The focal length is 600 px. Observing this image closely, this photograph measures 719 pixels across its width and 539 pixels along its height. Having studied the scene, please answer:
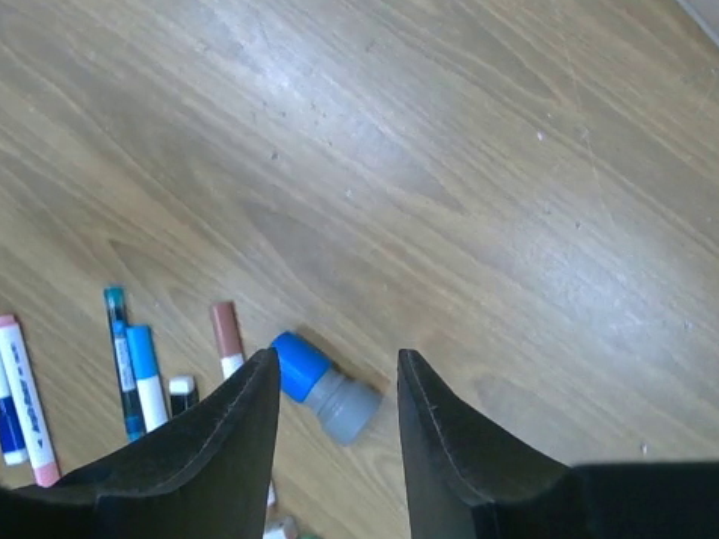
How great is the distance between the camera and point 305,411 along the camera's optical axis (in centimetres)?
33.2

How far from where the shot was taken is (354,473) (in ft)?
1.079

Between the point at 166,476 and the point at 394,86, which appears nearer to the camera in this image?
the point at 166,476

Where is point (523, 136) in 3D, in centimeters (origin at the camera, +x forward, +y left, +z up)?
(30.7, -8.5, 6.8)

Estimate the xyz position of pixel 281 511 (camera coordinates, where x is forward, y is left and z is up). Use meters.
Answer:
(0.337, 0.045, -0.139)

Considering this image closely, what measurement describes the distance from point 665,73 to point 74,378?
0.367m

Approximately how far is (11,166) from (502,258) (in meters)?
0.292

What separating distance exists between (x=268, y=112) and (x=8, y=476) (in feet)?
0.907

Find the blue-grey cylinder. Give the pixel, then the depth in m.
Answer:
(324, 387), 0.303 m

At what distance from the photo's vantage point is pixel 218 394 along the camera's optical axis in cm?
11.2

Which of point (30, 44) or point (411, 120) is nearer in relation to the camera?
point (411, 120)

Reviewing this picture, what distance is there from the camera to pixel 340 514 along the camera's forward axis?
33.1 centimetres

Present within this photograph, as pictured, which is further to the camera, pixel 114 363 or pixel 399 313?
pixel 114 363

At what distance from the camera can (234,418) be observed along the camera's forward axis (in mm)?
98

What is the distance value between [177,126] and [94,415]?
0.588 ft

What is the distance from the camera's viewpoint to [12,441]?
351 mm

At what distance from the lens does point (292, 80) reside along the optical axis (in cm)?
32.5

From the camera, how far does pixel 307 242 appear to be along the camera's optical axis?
32.7cm
